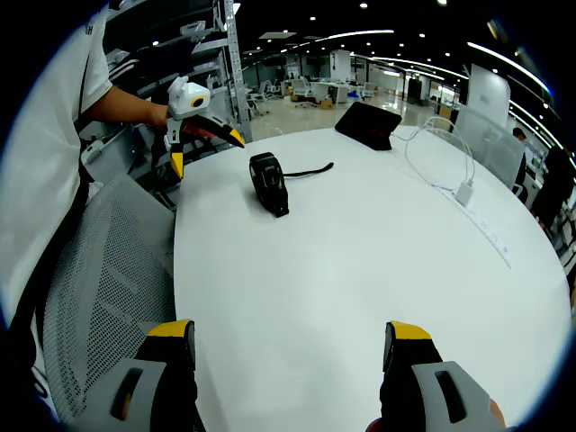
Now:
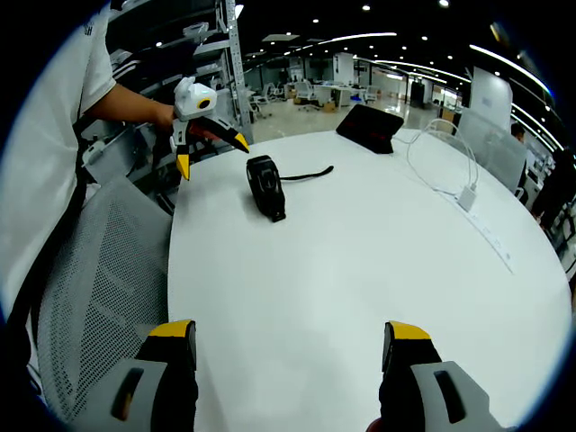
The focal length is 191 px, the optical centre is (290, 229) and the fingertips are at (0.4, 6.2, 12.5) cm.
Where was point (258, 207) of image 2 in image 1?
[262, 203]
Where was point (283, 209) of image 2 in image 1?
[287, 204]
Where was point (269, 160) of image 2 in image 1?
[272, 157]
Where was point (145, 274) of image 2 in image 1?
[150, 272]
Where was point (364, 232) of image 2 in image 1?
[365, 227]
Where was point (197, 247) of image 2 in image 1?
[202, 244]
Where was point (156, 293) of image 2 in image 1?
[161, 291]
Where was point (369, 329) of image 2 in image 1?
[369, 329]
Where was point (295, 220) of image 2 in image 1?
[297, 216]
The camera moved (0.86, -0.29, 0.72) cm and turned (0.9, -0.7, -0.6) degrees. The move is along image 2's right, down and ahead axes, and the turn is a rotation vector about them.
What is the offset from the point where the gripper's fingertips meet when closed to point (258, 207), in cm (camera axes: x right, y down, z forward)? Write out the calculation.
In image 1: (262, 203)
Lens distortion: small
Corrected for the turn = (262, 203) rotated by (-0.9, 0.7, 0.6) degrees = (265, 206)
Disparity in x = 265 - 258 = 7 px, too small to triangulate
Estimated depth ≈ 32.4 cm
Right of the camera = (x - centre x) * depth / focal length = (258 - 290) * 32.4 / 191 = -5.4 cm
Down from the camera = (y - centre y) * depth / focal length = (207 - 229) * 32.4 / 191 = -3.7 cm
From the fingertips = (right, down, depth) - fingertips = (-5.4, -3.7, 32.4) - (0.4, 6.2, 12.5) = (-5.8, -9.9, 19.9) cm
Between the fingers? no
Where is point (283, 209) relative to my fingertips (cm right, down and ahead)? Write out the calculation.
In image 1: (287, 204)
Lens distortion: small
Corrected for the turn = (287, 204) rotated by (-0.9, 0.7, 0.6) degrees = (290, 207)
Disparity in x = 290 - 283 = 7 px, too small to triangulate
Estimated depth ≈ 30.8 cm
Right of the camera = (x - centre x) * depth / focal length = (283 - 290) * 30.8 / 191 = -1.1 cm
Down from the camera = (y - centre y) * depth / focal length = (209 - 229) * 30.8 / 191 = -3.2 cm
From the fingertips = (right, down, depth) - fingertips = (-1.1, -3.2, 30.8) - (0.4, 6.2, 12.5) = (-1.5, -9.4, 18.3) cm
Between the fingers? no
